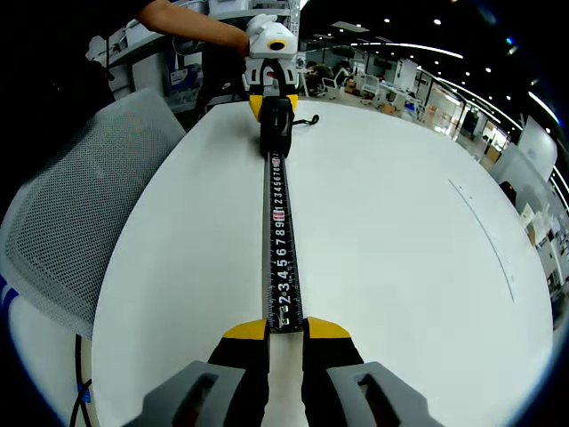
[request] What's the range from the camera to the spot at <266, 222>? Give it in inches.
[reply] 7.2 in.
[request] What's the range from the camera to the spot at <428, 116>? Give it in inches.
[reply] 123.1 in.
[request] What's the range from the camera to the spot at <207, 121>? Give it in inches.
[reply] 15.9 in.
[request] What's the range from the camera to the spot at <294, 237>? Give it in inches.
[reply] 6.9 in.
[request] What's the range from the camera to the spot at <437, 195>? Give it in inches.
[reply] 9.3 in.
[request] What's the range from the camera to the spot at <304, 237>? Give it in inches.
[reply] 6.9 in.
